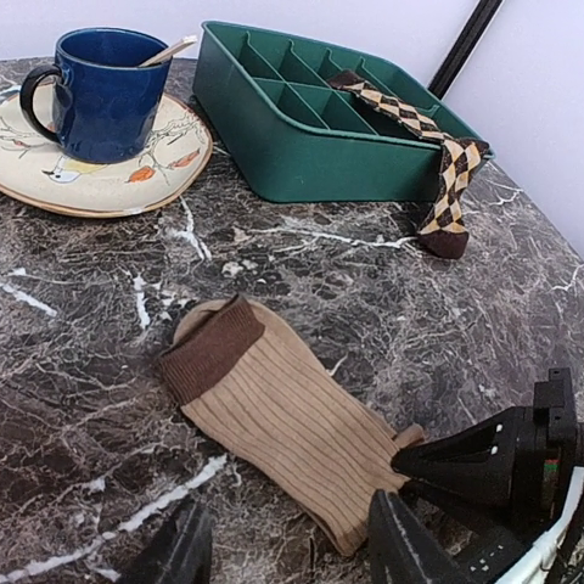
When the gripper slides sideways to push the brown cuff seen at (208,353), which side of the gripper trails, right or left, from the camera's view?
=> Right.
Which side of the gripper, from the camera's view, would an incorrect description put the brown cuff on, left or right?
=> Right.
